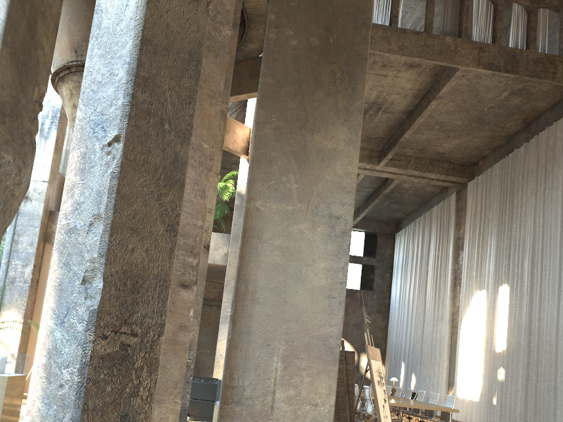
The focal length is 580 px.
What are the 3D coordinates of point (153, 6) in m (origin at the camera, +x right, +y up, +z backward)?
(-0.46, 0.72, -2.17)

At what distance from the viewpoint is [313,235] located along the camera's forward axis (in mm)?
5720

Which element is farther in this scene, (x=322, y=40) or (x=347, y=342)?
(x=347, y=342)

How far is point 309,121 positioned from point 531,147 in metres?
13.3

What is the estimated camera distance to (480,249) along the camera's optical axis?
19.5m

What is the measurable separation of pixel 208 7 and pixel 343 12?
429cm

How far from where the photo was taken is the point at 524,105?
16.9 metres

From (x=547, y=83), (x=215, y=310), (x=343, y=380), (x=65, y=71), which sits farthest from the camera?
(x=215, y=310)

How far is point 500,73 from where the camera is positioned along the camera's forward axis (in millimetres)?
14379

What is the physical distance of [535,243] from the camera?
16116 mm

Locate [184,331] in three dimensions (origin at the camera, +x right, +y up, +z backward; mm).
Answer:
(-816, -1014, -4763)

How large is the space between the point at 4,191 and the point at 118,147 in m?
4.71

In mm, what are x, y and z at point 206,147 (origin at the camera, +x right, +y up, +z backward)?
(-655, 553, -5167)

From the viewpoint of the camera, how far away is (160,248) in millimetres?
2081

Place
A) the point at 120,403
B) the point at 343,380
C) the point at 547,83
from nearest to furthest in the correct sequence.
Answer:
the point at 120,403
the point at 343,380
the point at 547,83

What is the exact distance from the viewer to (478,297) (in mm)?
18964

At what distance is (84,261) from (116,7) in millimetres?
960

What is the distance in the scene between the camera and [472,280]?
19.7 m

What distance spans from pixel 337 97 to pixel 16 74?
3.24m

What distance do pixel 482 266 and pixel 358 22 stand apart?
1467 centimetres

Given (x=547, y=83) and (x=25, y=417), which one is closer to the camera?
(x=25, y=417)

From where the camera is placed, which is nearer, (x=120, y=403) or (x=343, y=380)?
(x=120, y=403)

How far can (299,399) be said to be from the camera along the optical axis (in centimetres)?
530
